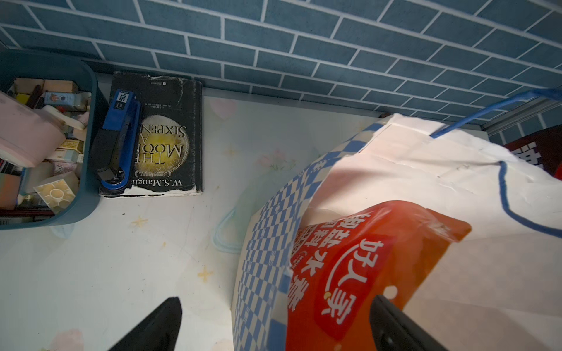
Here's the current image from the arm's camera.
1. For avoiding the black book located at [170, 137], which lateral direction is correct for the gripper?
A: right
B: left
A
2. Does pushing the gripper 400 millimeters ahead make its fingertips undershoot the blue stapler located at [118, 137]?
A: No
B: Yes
A
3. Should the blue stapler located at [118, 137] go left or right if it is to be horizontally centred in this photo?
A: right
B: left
A
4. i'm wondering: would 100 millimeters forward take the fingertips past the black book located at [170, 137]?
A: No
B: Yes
A
